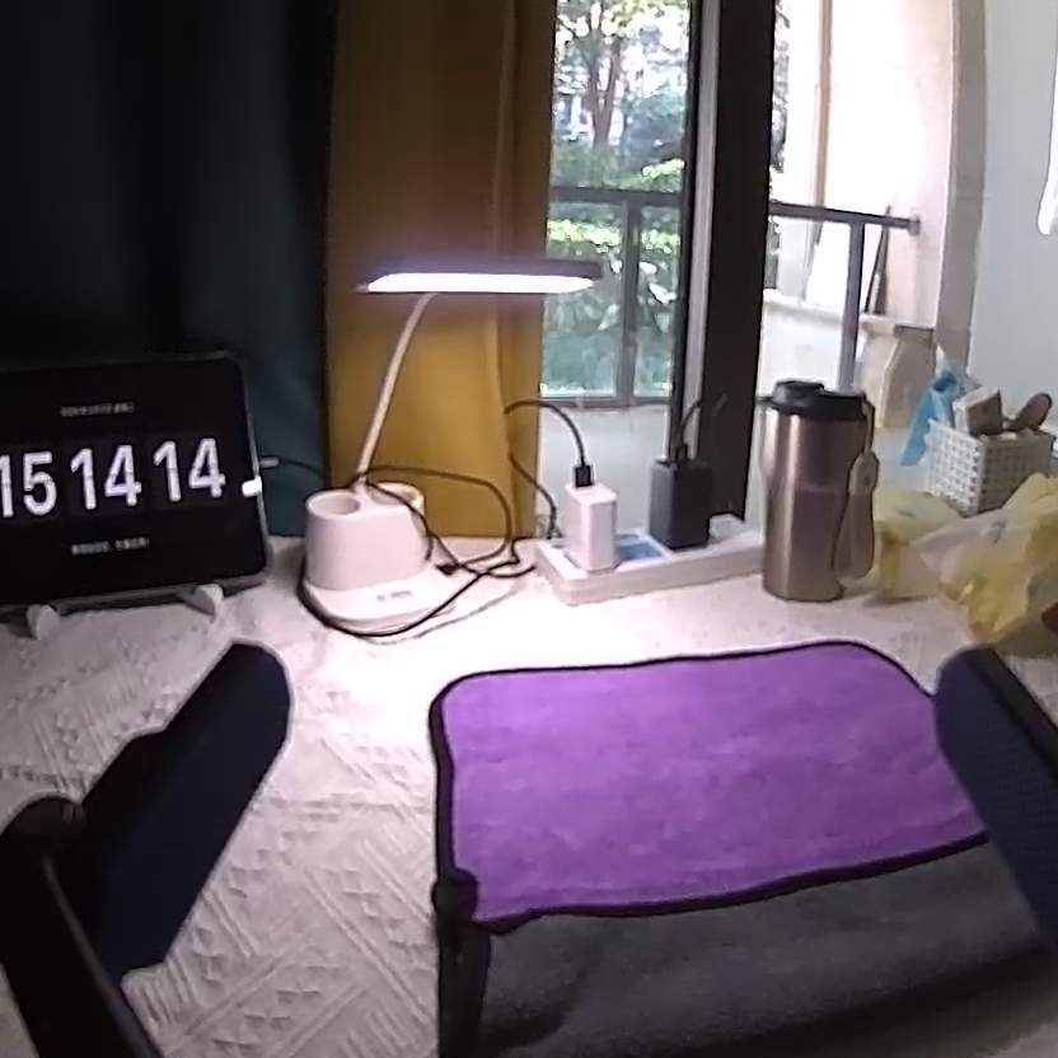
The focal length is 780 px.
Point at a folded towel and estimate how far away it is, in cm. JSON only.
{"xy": [701, 783], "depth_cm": 36.9}
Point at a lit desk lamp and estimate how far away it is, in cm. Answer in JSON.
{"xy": [472, 279], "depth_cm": 42.5}
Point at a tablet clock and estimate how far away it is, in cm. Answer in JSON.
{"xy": [103, 476], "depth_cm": 49.1}
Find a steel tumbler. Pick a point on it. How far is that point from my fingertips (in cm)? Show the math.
Where the fingertips would meet: pixel (601, 637), depth ~ 13.1 cm
Steel tumbler: pixel (815, 488), depth ~ 56.1 cm
Ahead = object depth - fingertip depth = 56.1 - 13.1 = 43.0 cm
Right of the fingertips ~ 15.7 cm
Down from the fingertips ~ 0.5 cm
Total distance = sqrt(ahead**2 + right**2 + down**2) = sqrt(43.0**2 + 15.7**2 + 0.5**2) = 45.8 cm
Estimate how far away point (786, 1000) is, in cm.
21.8
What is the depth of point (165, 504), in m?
0.51
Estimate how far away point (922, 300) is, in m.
2.38
